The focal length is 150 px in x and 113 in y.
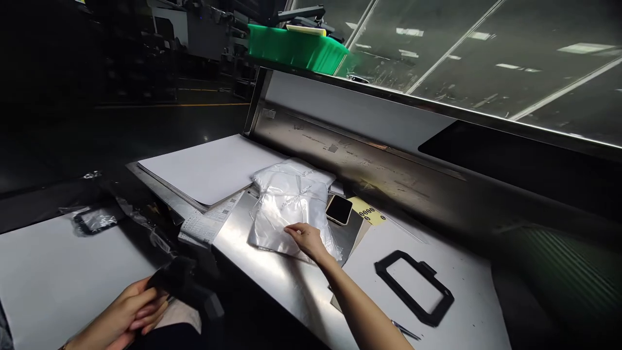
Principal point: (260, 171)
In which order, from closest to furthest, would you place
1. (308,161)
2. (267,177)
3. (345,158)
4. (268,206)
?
(268,206)
(267,177)
(345,158)
(308,161)

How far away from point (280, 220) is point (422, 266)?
422 mm

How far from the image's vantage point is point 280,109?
66.3cm

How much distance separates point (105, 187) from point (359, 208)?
971 millimetres

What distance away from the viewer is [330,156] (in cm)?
64.7

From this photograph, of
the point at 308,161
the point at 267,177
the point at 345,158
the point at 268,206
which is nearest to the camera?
the point at 268,206

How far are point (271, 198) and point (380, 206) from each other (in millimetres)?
449

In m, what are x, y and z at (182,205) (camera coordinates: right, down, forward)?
(-0.212, 0.121, 0.418)

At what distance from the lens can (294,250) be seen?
36.0cm

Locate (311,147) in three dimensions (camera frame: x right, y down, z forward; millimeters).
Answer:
(224, -138, 666)

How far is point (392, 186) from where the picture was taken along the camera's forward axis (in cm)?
57.9

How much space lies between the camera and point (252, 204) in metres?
0.47

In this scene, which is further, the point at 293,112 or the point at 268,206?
the point at 293,112

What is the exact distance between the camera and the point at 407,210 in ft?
1.91

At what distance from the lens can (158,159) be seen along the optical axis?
20.59 inches

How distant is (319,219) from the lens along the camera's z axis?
0.44 metres

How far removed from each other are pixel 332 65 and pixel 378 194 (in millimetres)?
608

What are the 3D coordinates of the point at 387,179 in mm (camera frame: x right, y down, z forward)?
(477, 37, 577)

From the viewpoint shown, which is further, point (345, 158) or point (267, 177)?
point (345, 158)

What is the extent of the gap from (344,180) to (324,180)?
0.15 m

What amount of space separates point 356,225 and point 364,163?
29.6 centimetres

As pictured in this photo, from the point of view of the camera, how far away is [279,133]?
2.364 feet
